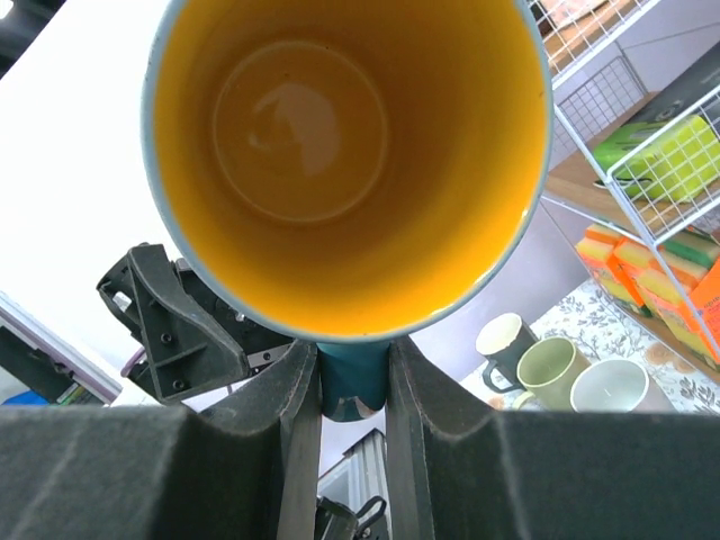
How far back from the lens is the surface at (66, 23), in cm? Around 70.1 centimeters
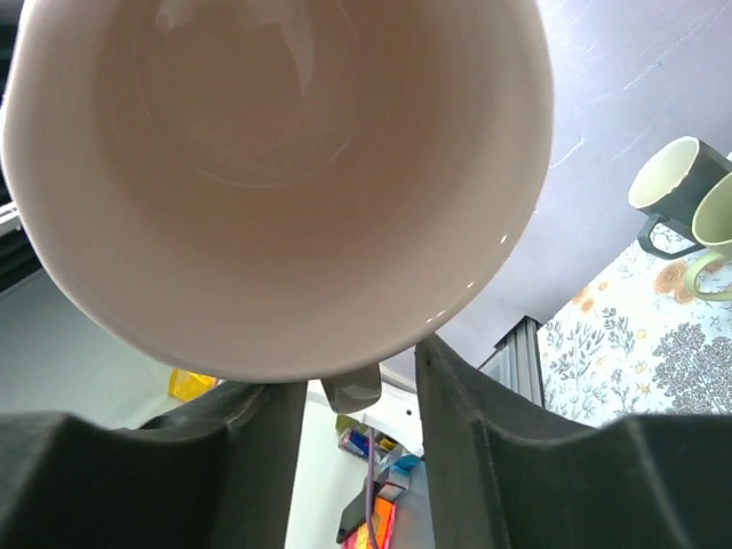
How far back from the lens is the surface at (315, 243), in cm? Around 11.8 centimeters
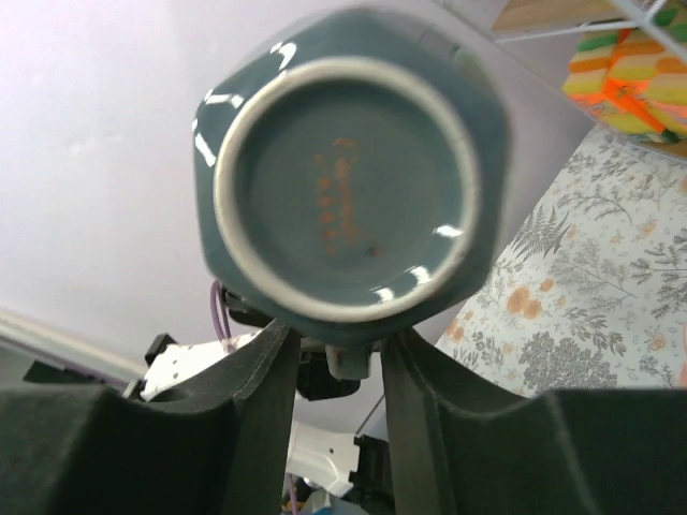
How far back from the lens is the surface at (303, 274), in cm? Around 8.9 centimeters
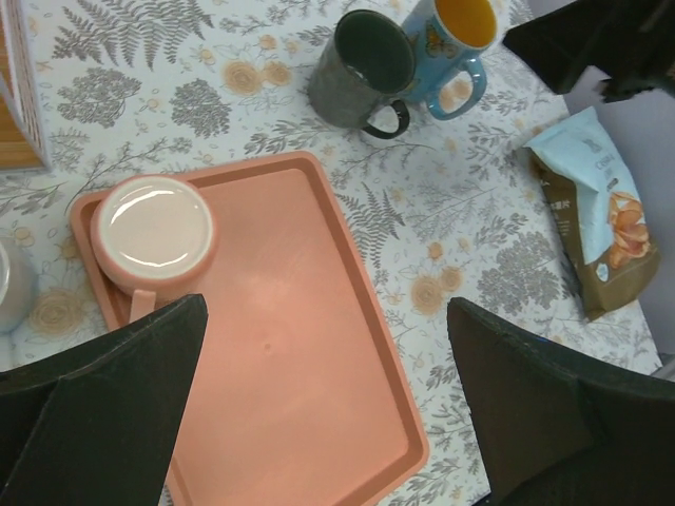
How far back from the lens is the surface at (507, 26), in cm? Around 62.1 centimeters
